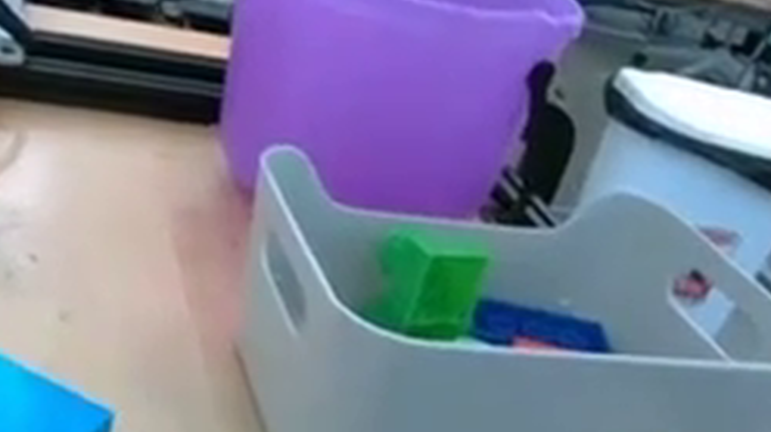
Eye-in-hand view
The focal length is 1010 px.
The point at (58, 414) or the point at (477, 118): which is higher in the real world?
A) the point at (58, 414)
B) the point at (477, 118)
B
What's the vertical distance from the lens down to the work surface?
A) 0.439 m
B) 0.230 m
B
